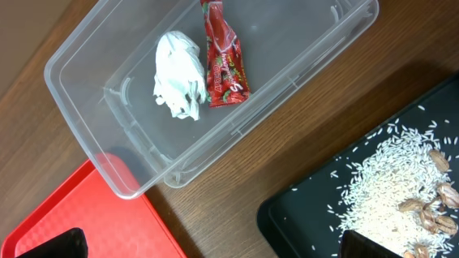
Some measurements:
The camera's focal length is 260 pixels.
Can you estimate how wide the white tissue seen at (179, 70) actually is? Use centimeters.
6.0 centimeters
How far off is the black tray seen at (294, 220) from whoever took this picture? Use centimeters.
30.5 centimeters
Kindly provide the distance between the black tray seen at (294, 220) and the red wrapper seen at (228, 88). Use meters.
0.173 meters
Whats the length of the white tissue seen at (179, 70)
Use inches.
3.9 inches
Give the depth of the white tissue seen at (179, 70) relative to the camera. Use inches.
12.5 inches
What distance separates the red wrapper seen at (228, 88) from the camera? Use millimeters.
311 millimeters
